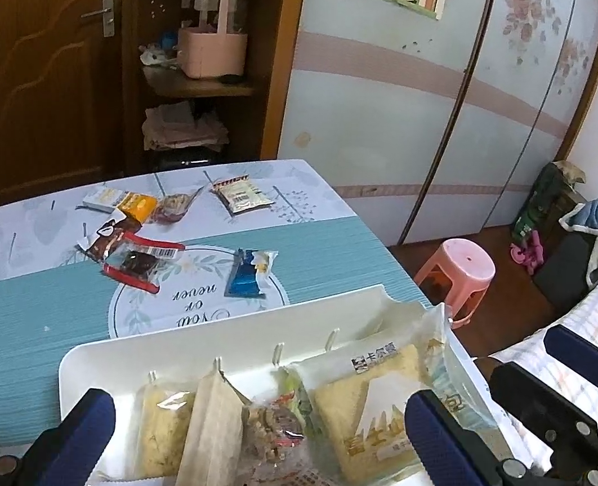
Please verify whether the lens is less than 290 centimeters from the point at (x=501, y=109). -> yes
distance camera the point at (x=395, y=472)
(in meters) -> 0.231 meters
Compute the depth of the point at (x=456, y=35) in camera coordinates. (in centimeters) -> 100.2 centimeters
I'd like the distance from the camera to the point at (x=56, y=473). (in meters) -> 0.055 meters
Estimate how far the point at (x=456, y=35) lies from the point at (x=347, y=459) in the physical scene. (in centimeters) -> 132.9 centimeters
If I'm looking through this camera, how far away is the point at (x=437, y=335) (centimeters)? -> 28.3 centimeters
